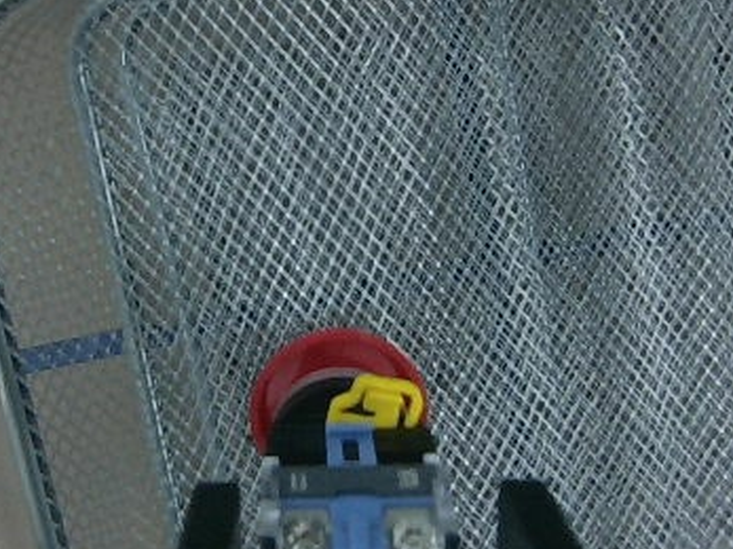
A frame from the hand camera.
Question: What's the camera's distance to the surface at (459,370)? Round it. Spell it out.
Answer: thirty-eight centimetres

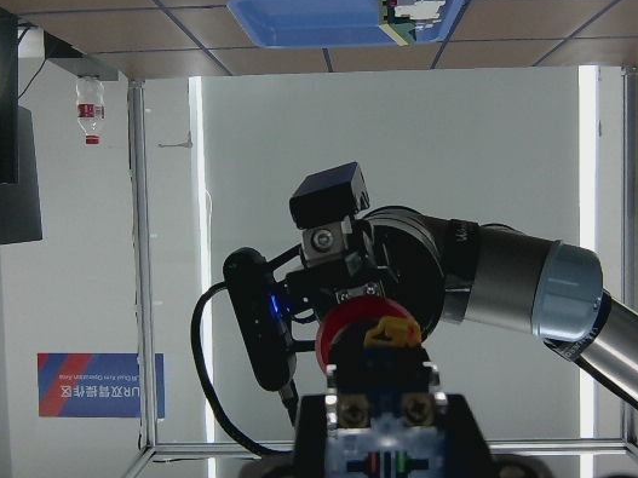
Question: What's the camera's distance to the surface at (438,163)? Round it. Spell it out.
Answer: two hundred twenty-nine centimetres

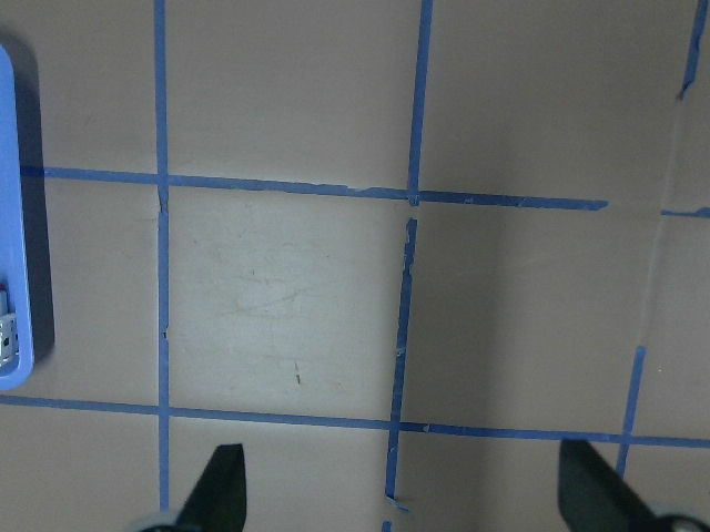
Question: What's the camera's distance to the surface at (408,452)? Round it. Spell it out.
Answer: fifty-four centimetres

